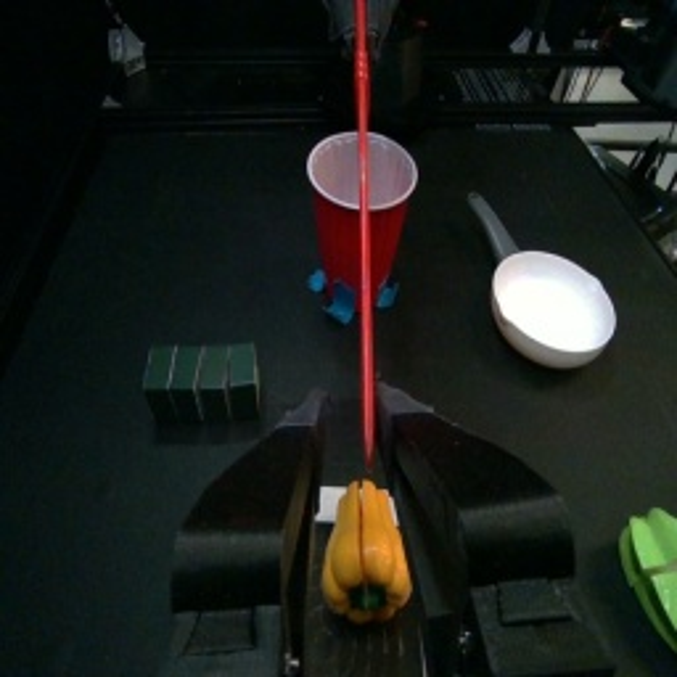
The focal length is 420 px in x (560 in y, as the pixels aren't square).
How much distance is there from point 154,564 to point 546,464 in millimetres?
316

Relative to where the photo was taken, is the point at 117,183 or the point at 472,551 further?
the point at 117,183

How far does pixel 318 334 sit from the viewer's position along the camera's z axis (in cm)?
41.7

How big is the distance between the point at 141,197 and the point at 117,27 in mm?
293

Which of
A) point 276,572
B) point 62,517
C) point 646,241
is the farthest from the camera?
point 646,241

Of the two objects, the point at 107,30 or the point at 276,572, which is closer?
the point at 276,572

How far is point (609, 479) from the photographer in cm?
34.8

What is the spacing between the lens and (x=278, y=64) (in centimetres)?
72.6

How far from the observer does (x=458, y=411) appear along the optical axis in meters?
0.376

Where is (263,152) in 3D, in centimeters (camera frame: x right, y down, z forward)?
(-11.0, -20.3, 59.1)

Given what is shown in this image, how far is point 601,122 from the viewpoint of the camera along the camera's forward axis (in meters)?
0.655

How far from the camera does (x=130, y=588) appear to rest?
0.283 meters

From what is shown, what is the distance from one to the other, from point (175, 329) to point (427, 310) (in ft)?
0.844

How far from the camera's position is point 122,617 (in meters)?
0.273

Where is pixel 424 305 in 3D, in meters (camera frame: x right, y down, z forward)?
(0.091, -0.029, 0.447)

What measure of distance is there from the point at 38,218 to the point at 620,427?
0.620 meters

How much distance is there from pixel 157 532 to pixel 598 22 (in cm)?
94.9

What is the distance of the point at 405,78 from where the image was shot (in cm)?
57.1

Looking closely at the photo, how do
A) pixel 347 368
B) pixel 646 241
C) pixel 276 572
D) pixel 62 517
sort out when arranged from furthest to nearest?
1. pixel 646 241
2. pixel 347 368
3. pixel 62 517
4. pixel 276 572

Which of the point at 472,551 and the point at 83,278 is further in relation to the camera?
the point at 83,278

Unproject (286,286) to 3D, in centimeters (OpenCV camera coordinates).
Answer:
(-5.8, -4.5, 45.1)

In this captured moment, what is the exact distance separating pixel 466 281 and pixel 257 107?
0.386 m

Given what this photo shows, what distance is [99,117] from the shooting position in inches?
23.46
